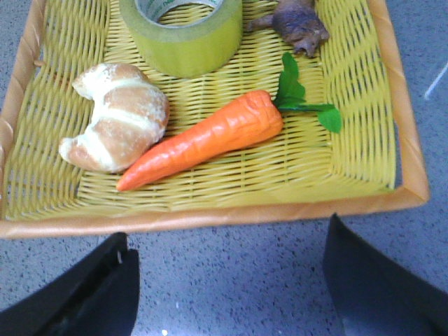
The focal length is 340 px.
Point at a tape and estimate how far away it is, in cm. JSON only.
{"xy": [190, 50], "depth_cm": 29.8}
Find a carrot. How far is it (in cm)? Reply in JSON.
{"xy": [249, 120], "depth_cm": 26.4}
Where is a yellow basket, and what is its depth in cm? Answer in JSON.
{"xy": [311, 173], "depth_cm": 28.1}
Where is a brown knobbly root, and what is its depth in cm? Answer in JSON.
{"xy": [295, 19], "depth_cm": 31.3}
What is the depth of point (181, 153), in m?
0.27
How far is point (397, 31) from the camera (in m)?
0.35
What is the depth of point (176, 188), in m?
0.28
